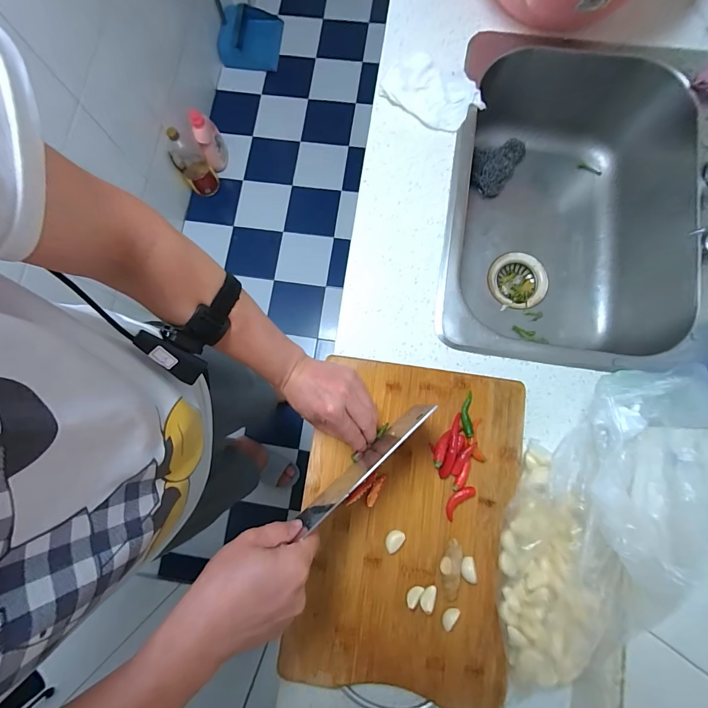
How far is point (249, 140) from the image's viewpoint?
1504 mm

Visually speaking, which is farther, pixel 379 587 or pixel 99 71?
pixel 99 71

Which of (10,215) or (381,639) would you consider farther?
(381,639)

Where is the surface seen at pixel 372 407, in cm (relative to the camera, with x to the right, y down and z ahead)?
(2.0, 6.3, 42.1)

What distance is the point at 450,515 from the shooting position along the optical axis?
0.44m

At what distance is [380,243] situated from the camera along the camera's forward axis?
51.4cm

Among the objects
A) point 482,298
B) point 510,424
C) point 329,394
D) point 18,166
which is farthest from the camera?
point 482,298

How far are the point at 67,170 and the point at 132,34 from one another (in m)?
1.79

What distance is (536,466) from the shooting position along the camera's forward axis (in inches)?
17.41

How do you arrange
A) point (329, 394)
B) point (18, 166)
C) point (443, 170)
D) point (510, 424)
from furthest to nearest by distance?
1. point (443, 170)
2. point (510, 424)
3. point (329, 394)
4. point (18, 166)

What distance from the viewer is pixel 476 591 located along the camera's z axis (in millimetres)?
420

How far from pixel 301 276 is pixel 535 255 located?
904 millimetres

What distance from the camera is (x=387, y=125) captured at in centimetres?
54.7

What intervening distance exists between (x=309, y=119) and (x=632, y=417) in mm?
1631

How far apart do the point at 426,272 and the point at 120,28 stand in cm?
179.3

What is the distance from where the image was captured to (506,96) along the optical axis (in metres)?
0.63

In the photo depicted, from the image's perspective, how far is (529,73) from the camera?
59.2 cm

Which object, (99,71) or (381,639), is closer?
(381,639)

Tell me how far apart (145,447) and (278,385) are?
14.6 centimetres

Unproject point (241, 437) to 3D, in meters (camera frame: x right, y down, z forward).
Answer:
(-0.405, 0.298, 1.256)

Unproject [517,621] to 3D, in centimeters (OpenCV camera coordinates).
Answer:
(18.1, 29.8, 41.0)

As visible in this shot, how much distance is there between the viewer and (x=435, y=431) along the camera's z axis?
0.45 metres

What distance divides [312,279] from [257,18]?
124.7cm
